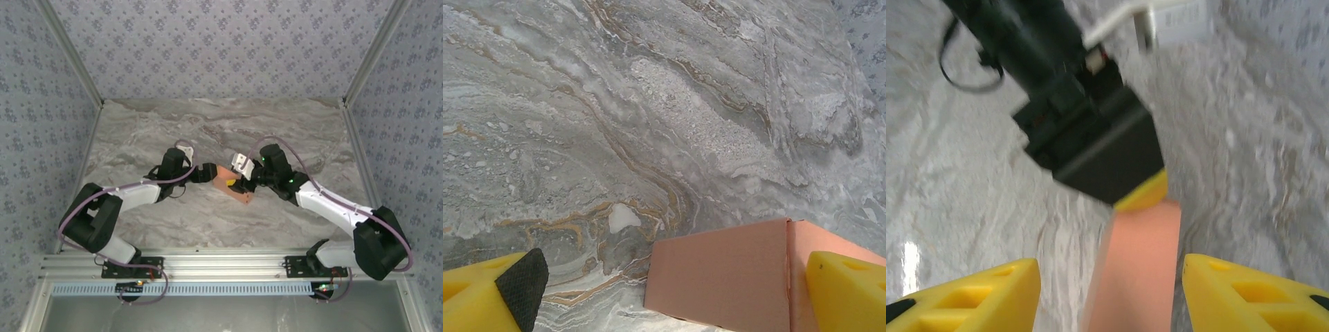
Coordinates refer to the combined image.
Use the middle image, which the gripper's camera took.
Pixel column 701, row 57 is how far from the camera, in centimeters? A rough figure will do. It's roughly 26 centimetres from the lens.
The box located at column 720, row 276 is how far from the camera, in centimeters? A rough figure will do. It's roughly 12 centimetres from the lens.
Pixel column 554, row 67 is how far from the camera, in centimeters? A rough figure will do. It's roughly 18 centimetres from the lens.
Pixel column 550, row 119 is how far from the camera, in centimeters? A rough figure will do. It's roughly 16 centimetres from the lens.
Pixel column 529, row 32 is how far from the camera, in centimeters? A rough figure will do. It's roughly 17 centimetres from the lens.
